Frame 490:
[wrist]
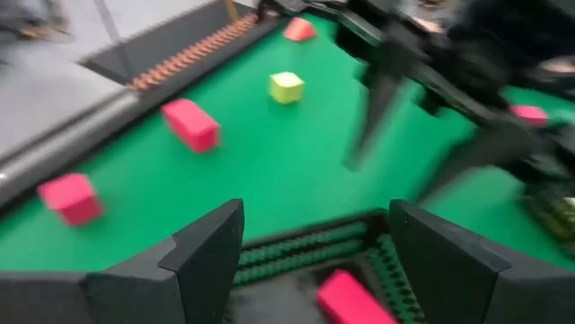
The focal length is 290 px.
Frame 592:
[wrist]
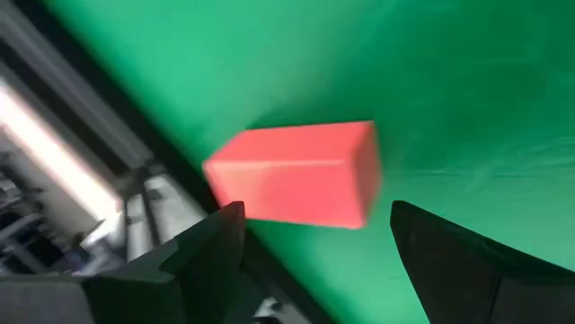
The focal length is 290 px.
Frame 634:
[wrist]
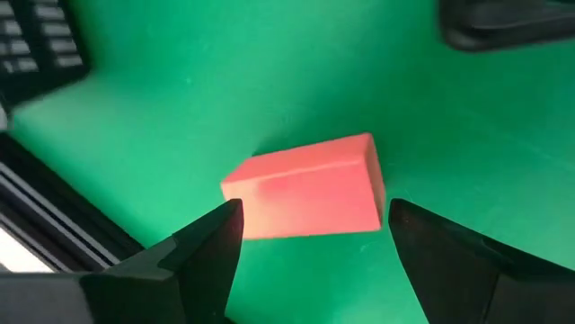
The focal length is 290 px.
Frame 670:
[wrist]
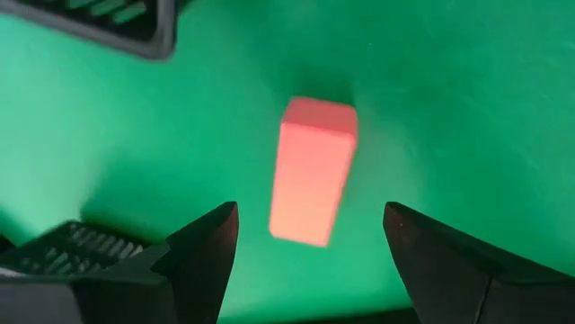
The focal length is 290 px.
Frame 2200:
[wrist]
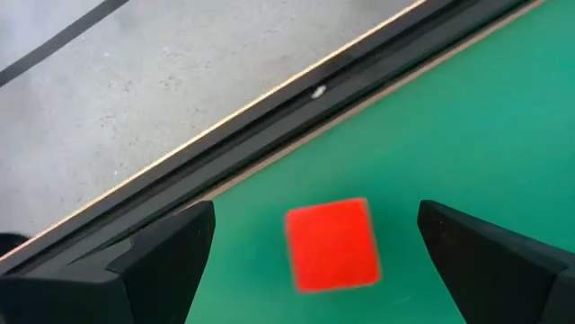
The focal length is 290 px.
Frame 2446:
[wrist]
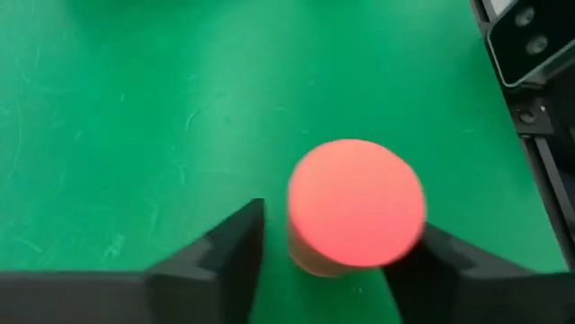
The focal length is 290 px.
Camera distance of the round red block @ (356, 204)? 71 millimetres
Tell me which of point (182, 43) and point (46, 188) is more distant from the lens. point (182, 43)
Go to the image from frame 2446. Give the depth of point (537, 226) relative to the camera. 135 millimetres
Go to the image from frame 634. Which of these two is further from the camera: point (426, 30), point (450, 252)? point (426, 30)
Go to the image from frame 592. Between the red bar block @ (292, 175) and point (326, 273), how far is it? 106 millimetres
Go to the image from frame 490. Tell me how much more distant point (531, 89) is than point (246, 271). 290 millimetres
